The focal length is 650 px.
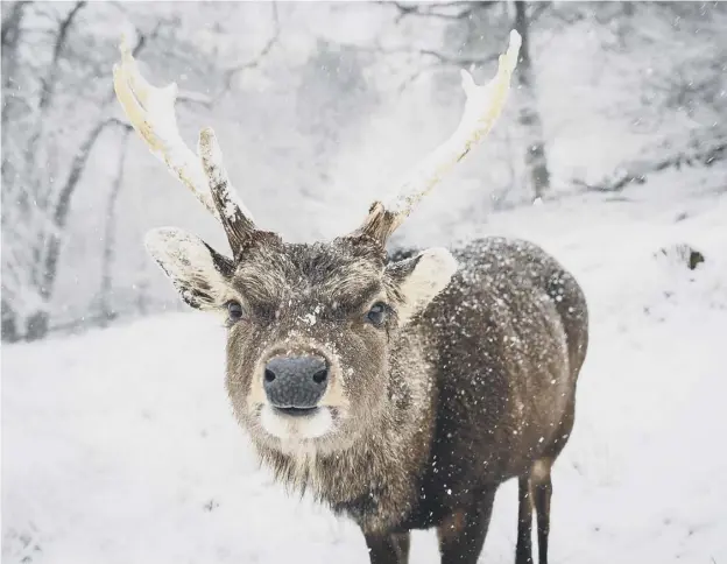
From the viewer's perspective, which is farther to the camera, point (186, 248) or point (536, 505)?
point (536, 505)

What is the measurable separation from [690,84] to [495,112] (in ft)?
43.0

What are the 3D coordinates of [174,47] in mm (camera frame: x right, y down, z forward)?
(-4782, -5930, 16359)

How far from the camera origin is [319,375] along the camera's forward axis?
84.7 inches

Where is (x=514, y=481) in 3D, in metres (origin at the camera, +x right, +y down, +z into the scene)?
(1.31, 1.73, 5.62)

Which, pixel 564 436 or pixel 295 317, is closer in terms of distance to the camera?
pixel 295 317

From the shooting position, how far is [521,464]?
10.9 ft

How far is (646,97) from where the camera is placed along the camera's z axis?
47.8 ft

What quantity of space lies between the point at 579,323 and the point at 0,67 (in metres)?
15.2

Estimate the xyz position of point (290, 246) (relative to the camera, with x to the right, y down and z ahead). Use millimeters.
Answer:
(-296, -145, 2635)

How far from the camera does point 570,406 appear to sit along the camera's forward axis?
4133 mm

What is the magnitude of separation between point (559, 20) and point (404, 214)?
14507mm

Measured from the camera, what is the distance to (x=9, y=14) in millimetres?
14602

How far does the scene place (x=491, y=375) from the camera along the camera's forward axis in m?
3.08

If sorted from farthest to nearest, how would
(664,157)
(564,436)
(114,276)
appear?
(114,276), (664,157), (564,436)

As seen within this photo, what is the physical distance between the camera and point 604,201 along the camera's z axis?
48.3 feet

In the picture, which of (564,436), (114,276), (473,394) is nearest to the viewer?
(473,394)

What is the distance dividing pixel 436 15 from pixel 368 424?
15729mm

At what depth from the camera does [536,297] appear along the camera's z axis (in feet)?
12.6

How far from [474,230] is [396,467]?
43.7ft

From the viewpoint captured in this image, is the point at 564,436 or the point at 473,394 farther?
the point at 564,436

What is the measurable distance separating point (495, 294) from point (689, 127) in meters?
12.9

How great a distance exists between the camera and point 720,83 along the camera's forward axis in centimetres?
1384
